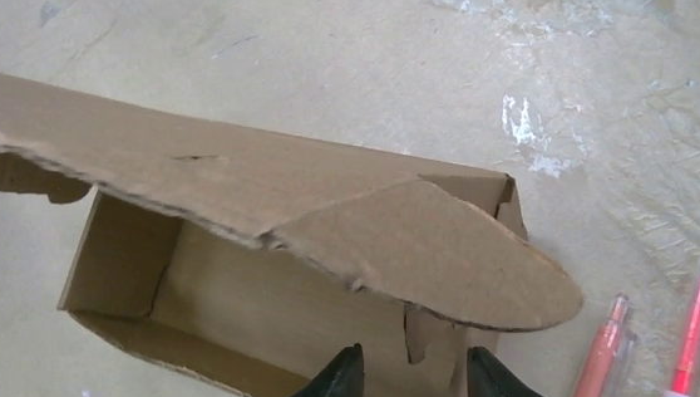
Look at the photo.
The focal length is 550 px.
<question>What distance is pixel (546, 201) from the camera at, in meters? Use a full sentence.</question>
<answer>The z-distance from the camera to pixel (546, 201) is 0.226 m.</answer>
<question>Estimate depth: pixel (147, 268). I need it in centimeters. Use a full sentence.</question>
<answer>Pixel (147, 268) is at a depth of 28.0 cm.</answer>
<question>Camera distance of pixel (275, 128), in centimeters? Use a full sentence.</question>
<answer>The depth of pixel (275, 128) is 29.5 cm.</answer>
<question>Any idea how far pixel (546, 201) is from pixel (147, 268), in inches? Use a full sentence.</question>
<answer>The distance from pixel (546, 201) to pixel (147, 268) is 7.6 in.</answer>
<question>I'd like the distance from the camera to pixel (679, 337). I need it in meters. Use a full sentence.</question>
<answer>The z-distance from the camera to pixel (679, 337) is 0.188 m.</answer>
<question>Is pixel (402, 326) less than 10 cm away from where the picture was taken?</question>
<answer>no</answer>
